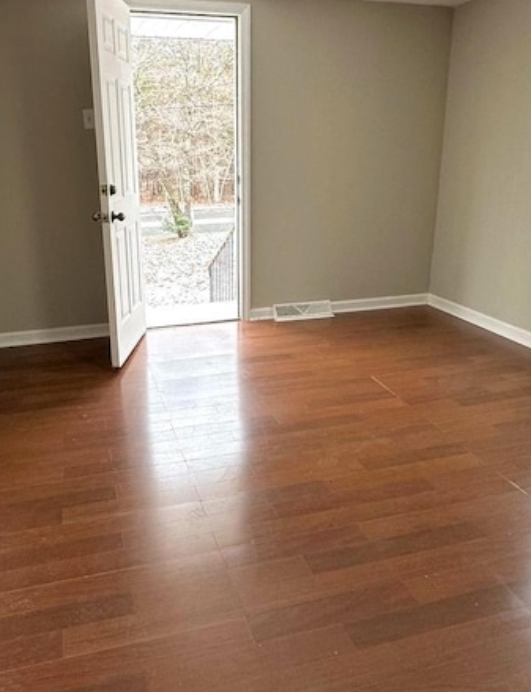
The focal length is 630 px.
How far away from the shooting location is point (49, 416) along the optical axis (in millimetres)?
3114

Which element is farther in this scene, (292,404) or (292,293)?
(292,293)

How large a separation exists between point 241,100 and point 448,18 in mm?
1728

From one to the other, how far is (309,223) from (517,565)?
3315 mm

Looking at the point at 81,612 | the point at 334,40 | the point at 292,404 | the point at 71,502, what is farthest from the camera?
the point at 334,40

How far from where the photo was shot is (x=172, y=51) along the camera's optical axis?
789cm

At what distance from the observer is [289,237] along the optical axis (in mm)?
4872

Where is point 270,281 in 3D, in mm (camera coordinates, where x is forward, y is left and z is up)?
(4890, -17, 473)

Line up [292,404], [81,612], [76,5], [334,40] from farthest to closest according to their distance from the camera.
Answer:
[334,40]
[76,5]
[292,404]
[81,612]

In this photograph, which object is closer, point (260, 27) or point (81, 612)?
point (81, 612)

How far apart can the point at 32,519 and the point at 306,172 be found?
342cm

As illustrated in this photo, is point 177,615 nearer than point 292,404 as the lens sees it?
Yes

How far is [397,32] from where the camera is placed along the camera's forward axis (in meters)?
4.85

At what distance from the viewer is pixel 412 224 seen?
17.3ft

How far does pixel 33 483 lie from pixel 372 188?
359 centimetres

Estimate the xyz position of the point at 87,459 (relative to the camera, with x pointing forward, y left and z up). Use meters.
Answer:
(2.69, 0.80, -0.51)

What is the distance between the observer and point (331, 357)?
411 centimetres

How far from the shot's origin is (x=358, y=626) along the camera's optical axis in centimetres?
177

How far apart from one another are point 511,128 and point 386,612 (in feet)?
12.0

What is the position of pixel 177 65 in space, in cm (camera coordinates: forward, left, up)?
(796, 112, 338)

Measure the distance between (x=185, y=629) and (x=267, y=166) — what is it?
11.9 ft

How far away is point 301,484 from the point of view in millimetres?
2533

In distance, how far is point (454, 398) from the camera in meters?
3.48
